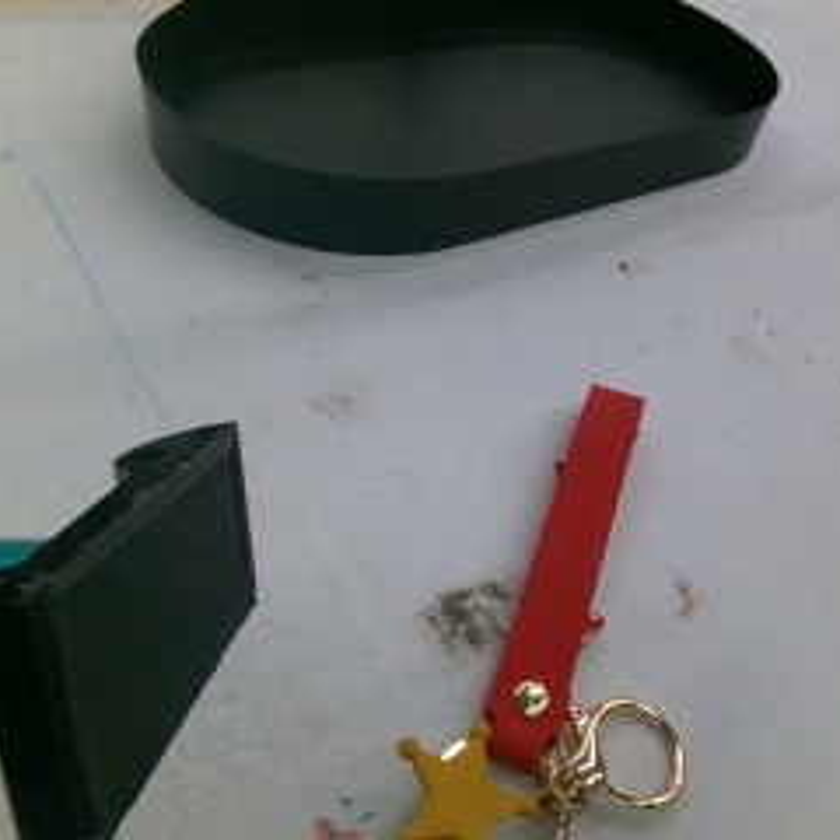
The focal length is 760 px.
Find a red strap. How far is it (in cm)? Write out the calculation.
Position in the image: (554, 614)
Edges: (532, 569), (593, 588)
Size in pixels = sqrt((593 - 532)**2 + (588 - 569)**2) = 64 px
Actual size ~ 1.5 cm
Depth = focal length * actual size / size in pixels = 760 * 1.5 / 64 = 17.8 cm
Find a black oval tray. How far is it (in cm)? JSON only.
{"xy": [379, 127], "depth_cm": 31.9}
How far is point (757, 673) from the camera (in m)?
0.186
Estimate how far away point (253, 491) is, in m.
0.192
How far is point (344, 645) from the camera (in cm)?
17.0
